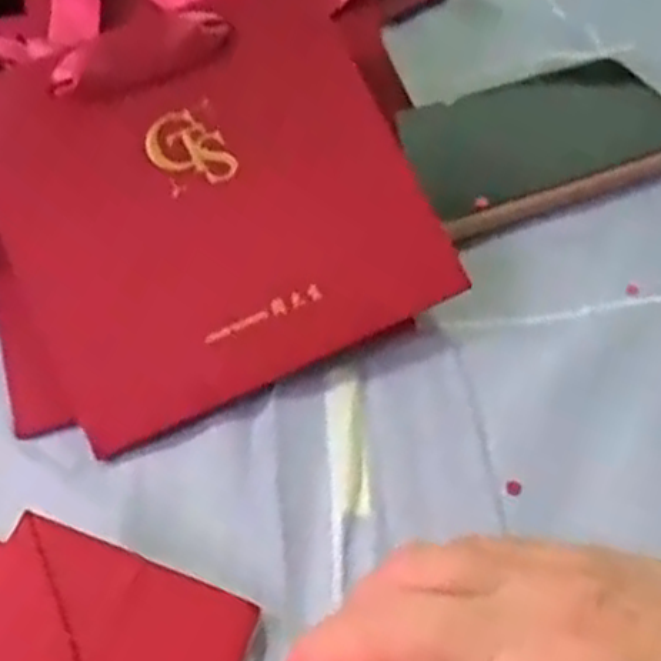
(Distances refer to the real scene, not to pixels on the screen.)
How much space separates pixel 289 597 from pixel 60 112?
18.4 cm

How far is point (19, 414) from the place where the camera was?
13.28 inches

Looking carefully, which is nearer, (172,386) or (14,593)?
(14,593)

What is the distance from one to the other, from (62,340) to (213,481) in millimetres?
70

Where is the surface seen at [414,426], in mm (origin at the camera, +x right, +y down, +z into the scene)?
(28, 32, 338)

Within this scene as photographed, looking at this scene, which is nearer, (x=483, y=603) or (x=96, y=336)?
(x=483, y=603)

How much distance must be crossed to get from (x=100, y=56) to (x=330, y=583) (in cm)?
19.8

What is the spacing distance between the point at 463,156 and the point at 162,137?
22.8 centimetres

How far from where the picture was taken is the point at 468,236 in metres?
0.40

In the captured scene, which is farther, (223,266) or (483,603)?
(223,266)

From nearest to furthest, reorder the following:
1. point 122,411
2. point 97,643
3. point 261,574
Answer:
point 97,643 → point 261,574 → point 122,411

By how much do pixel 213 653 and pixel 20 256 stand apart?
0.15m

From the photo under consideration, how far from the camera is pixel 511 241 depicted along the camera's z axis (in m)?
0.39

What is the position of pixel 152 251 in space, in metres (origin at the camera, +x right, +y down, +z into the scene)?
(-0.062, -0.027, 0.350)

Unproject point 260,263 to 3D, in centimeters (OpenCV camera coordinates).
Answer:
(-2.4, -2.3, 35.0)

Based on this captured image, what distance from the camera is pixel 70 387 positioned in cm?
33.3

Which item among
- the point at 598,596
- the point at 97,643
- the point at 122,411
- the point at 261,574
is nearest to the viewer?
the point at 598,596

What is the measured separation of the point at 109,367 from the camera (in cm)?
33.6

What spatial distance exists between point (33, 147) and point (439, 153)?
261mm

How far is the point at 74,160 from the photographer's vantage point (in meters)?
0.35

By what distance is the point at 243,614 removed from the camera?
28.2 centimetres

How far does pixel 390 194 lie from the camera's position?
1.173 ft

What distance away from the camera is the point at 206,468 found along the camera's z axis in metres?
0.33
